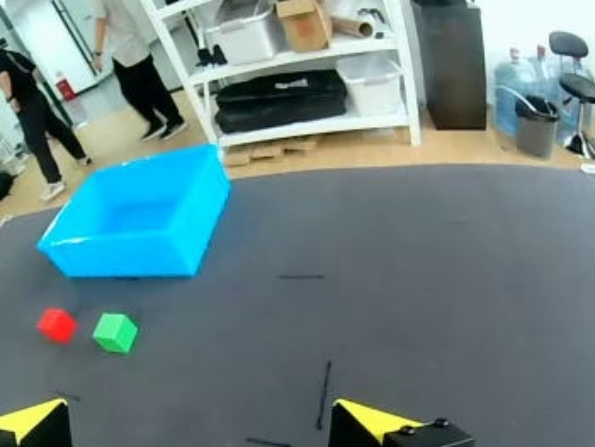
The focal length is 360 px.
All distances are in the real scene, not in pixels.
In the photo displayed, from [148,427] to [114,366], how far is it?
0.09 meters

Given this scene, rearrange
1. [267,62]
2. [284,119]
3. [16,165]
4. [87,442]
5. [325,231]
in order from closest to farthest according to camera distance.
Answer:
[87,442] → [325,231] → [267,62] → [284,119] → [16,165]

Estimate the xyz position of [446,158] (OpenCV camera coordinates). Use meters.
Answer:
(0.743, -0.334, 1.660)

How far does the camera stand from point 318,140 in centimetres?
200.5

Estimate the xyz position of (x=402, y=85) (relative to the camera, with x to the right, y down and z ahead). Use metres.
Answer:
(0.574, -0.726, 1.749)

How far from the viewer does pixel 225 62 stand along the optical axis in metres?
1.72

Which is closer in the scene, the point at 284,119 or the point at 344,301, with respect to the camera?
the point at 344,301

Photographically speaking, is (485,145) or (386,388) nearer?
(386,388)

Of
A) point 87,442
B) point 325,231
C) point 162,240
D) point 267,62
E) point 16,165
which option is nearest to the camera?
point 87,442

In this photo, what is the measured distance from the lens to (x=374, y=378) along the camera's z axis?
0.26 metres

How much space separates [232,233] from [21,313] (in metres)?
0.34

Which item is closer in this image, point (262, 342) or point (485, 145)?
point (262, 342)

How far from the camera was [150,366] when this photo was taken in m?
0.30

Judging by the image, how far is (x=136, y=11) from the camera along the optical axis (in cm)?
295.0

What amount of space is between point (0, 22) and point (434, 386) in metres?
5.38

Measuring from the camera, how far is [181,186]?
1.617 feet

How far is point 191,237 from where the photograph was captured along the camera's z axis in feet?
1.23

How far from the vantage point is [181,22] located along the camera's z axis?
9.524 feet

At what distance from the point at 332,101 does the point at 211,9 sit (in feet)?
2.94

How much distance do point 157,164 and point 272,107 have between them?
1479mm

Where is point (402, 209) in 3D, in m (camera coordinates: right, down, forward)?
(0.118, -0.018, 0.396)

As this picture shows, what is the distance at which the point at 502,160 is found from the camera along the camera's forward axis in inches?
61.92

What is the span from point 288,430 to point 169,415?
10.6 centimetres
